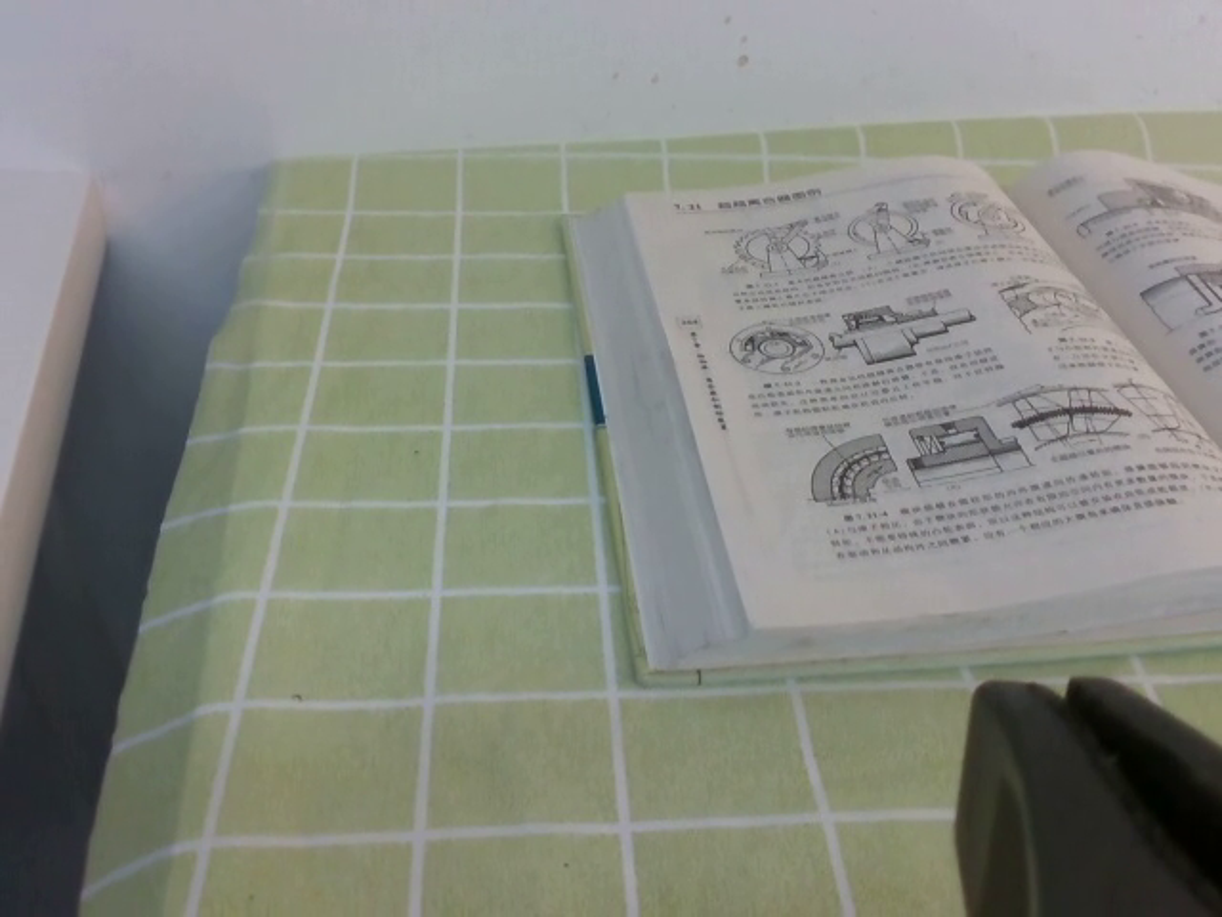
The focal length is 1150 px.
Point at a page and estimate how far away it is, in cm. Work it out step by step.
Location: (930, 428)
Endpoints: (692, 418), (1143, 360)
Size in pixels = √((1143 - 692)² + (418 - 360)²) = 455 px
Real size ≈ 15.4 cm
Distance = focal length · real size / size in pixels = 1150 · 15.4 / 455 = 38.9 cm
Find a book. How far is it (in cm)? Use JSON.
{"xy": [905, 400], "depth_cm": 38.7}
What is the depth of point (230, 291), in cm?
59.4
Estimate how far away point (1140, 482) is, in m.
0.340
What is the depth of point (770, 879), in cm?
27.2
